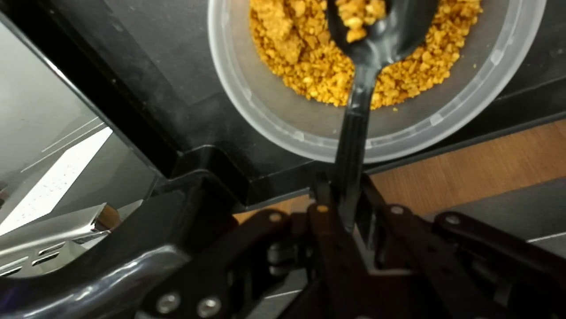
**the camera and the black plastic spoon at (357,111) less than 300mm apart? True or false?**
True.

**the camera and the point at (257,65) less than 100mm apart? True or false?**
False.

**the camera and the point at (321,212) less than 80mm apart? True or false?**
False.

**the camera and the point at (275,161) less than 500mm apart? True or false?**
True.

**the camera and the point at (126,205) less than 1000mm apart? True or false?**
True.

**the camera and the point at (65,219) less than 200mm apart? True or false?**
False.

